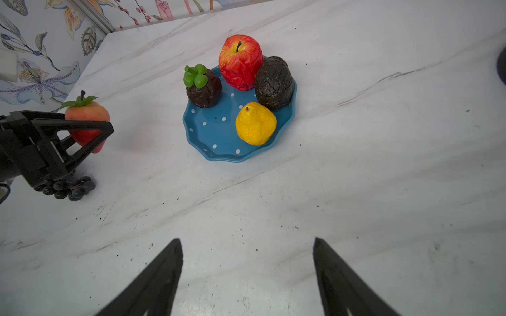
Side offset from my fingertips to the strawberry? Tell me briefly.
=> It comes to 23.7 cm to the left.
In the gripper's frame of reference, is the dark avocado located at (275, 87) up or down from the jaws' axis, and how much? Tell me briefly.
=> It's 5.4 cm up.
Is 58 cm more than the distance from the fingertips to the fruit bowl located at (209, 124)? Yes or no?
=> Yes.
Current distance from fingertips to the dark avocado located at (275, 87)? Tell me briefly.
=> About 19.6 cm from the dark avocado located at (275, 87).
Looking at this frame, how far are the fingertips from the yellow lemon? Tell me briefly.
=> approx 15.9 cm
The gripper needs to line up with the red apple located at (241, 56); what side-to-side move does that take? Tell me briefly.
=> 1.0 cm to the left, approximately.
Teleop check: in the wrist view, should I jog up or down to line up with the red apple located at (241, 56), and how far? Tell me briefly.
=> Shift 8.8 cm up to line up.
